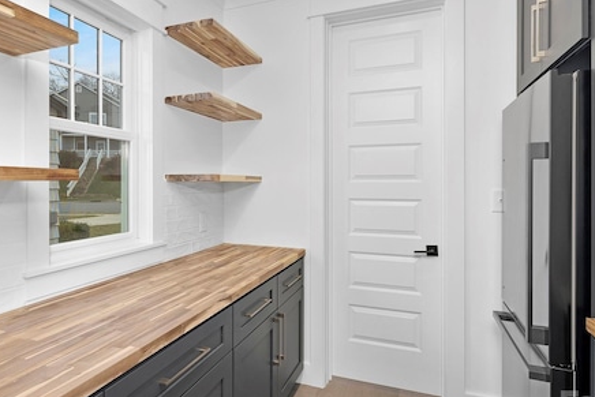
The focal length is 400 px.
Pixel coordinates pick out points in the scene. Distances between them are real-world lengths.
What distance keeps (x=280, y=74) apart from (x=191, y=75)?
62cm

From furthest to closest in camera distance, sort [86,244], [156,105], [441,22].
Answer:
[441,22], [156,105], [86,244]

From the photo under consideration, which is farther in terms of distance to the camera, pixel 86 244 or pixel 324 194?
pixel 324 194

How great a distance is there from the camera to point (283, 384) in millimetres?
2297

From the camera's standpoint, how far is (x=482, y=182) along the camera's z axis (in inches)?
95.4

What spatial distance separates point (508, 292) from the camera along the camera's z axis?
1943 millimetres

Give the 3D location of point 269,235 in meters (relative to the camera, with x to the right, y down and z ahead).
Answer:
(-0.21, 0.25, 2.81)

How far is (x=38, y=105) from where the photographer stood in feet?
4.66

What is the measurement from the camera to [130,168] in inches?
82.1

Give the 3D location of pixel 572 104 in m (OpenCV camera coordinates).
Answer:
(0.88, -0.31, 1.36)

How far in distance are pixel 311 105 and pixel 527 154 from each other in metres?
1.41

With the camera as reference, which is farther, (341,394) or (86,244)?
(341,394)

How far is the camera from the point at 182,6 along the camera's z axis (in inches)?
90.8

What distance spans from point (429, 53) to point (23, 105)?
2277 millimetres

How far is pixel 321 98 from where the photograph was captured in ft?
8.72

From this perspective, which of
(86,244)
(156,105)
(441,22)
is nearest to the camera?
(86,244)

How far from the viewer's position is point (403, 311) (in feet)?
8.89

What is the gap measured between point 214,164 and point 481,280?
1836mm

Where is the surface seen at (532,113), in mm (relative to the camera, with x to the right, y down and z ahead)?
(873, -320, 1561)

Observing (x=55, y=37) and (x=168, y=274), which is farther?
(x=168, y=274)

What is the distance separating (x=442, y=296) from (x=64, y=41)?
2397 millimetres

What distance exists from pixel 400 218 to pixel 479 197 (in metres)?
0.48

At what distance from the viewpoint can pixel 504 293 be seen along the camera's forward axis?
2041 millimetres
